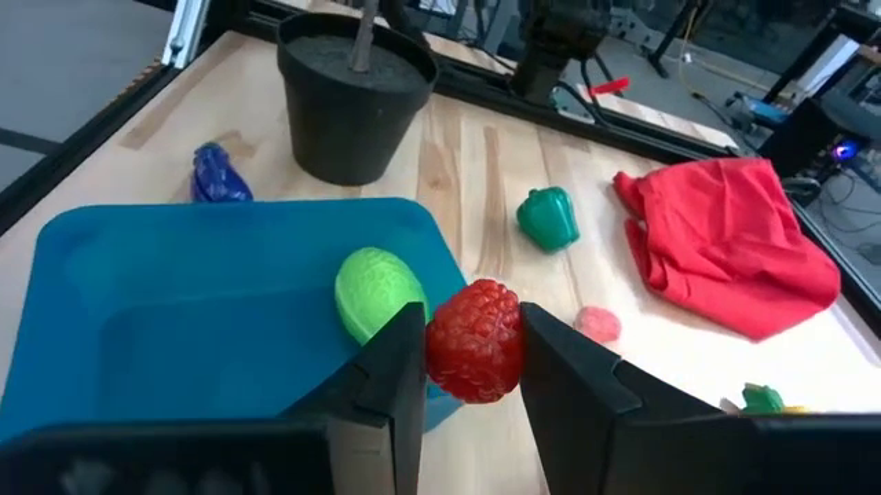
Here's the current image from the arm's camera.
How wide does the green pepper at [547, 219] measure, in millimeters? approx. 46 mm
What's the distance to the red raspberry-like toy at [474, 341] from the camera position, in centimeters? approx. 9.5 cm
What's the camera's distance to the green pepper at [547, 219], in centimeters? approx. 36.7 cm
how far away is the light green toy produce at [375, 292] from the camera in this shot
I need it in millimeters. approx. 243 mm
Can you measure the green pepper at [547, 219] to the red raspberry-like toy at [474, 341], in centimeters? approx. 28.7 cm
